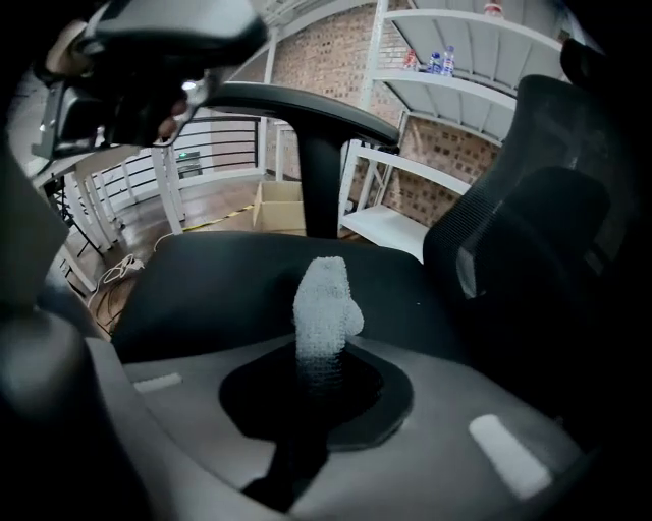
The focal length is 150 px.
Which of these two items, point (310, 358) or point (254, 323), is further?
point (254, 323)

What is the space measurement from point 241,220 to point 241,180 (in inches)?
52.43

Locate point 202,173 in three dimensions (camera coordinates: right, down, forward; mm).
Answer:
(-1910, -1330, 1898)

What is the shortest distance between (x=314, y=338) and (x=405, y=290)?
16.7 cm

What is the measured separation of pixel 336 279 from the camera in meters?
0.098

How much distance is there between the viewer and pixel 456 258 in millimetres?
210

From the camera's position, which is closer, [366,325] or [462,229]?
[366,325]

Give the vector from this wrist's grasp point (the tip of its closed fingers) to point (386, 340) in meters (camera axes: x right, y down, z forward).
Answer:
(0.072, 0.032, 0.032)

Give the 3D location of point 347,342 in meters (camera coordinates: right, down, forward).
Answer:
(0.015, 0.050, 0.083)

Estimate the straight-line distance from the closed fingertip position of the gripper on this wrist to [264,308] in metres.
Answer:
0.052

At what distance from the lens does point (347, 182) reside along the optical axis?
0.863 m

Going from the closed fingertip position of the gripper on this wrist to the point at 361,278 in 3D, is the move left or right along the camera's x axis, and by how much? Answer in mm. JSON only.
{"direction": "right", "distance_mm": 55}

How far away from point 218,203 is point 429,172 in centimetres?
175.3

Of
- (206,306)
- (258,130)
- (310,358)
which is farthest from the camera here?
(258,130)

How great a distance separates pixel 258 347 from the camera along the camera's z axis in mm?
73

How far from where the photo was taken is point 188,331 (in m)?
0.095

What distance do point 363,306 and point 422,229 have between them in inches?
47.61

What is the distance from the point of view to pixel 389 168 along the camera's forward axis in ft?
3.715

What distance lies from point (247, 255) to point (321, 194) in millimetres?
130

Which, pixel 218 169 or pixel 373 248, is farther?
pixel 218 169

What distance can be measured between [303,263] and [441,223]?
0.258 metres

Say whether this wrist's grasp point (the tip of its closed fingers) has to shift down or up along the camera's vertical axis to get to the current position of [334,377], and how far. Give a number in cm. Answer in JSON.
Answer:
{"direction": "down", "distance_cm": 1.9}

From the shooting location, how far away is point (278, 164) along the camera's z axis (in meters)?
1.345

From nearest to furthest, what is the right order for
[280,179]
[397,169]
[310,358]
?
[310,358]
[397,169]
[280,179]

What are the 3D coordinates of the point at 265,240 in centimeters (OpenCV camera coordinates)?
(-7.2, -2.1, 18.8)

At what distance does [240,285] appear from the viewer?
0.139 meters

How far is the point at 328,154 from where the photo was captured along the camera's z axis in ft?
0.579
